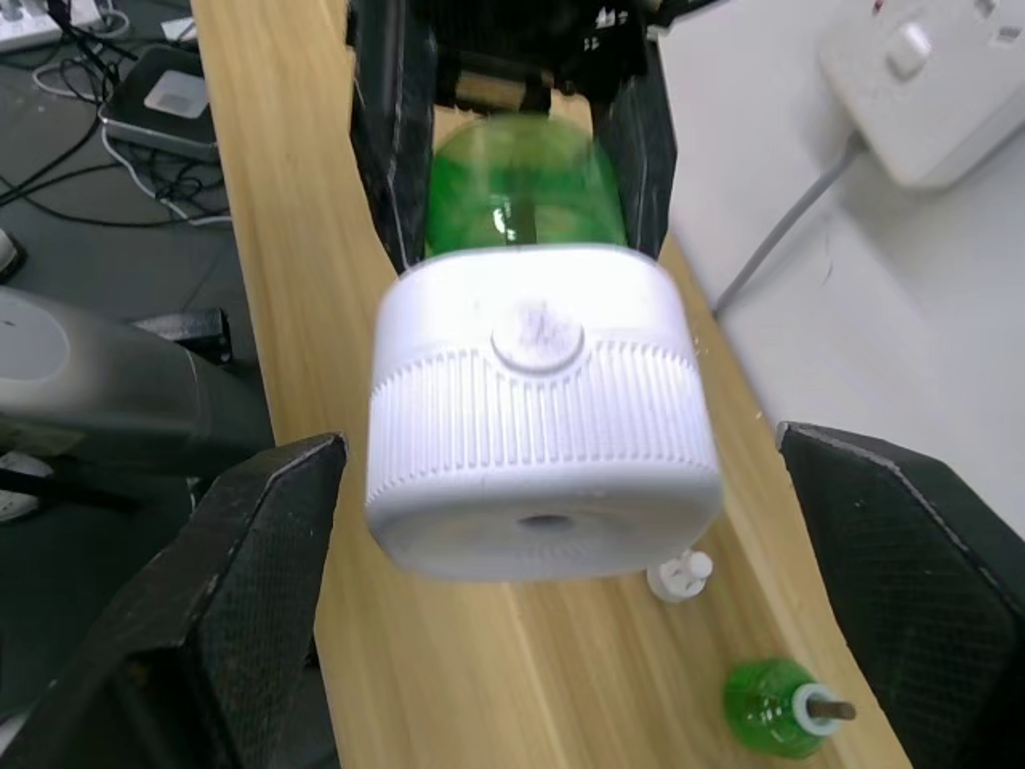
(1) 90 mm: is the heater wider than that?
Solution: nope
